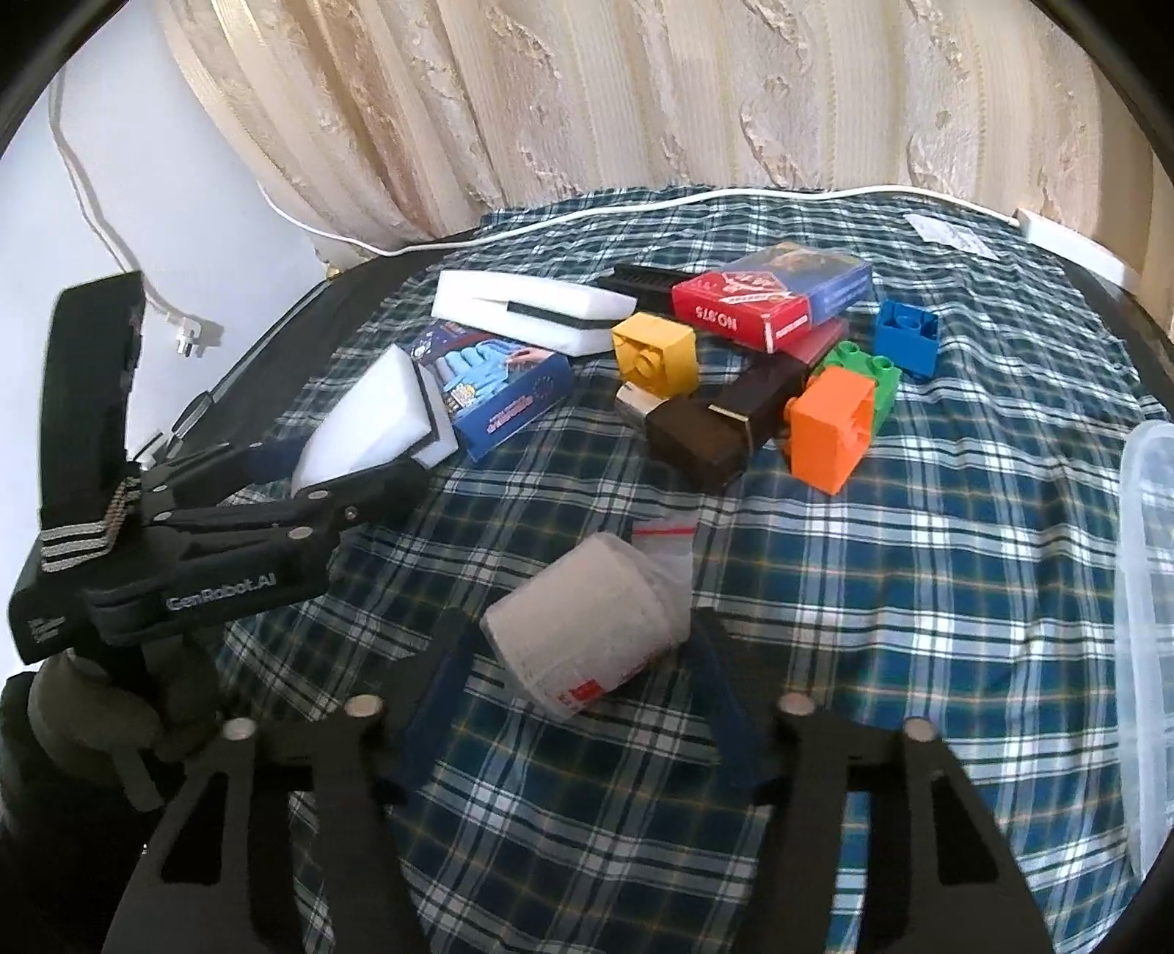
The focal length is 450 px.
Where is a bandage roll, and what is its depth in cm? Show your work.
Pixel: (580, 627)
Opposite edges: (510, 675), (662, 571)
Apparent size = √((662 - 510)² + (675 - 571)²) = 184 px
Actual size ≈ 4.3 cm
Distance = focal length · actual size / apparent size = 450 · 4.3 / 184 = 10.5 cm
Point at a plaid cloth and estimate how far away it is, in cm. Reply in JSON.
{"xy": [947, 591], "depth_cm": 10.5}
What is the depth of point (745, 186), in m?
0.370
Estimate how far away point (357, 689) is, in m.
0.143
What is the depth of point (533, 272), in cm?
32.9
